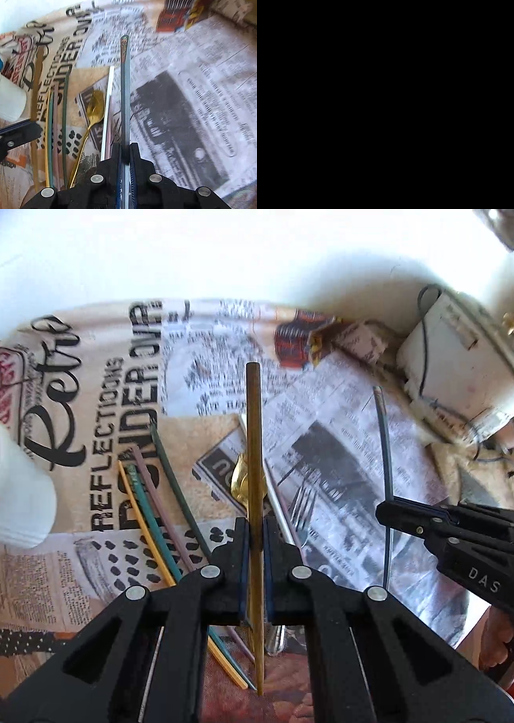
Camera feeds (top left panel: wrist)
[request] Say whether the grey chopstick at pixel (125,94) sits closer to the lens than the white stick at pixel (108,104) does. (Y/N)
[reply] Y
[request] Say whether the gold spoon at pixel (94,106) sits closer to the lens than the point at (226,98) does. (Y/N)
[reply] N
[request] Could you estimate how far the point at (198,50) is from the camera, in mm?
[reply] 217 mm
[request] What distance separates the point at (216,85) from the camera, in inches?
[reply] 7 in
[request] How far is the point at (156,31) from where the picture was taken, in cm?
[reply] 26 cm
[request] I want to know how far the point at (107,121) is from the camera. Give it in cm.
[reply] 21 cm
